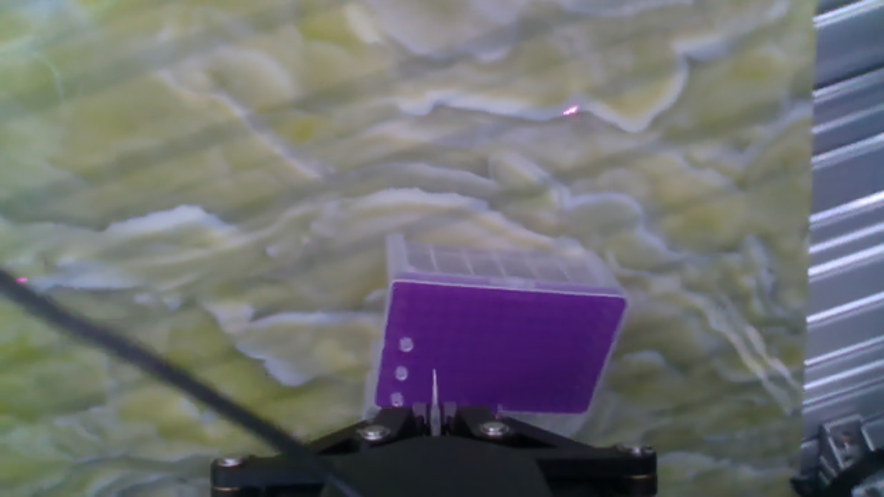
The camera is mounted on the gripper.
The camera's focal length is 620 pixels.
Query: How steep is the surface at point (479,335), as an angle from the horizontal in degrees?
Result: 1
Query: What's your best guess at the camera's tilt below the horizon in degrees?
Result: 58
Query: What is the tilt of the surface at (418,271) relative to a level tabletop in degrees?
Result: 84
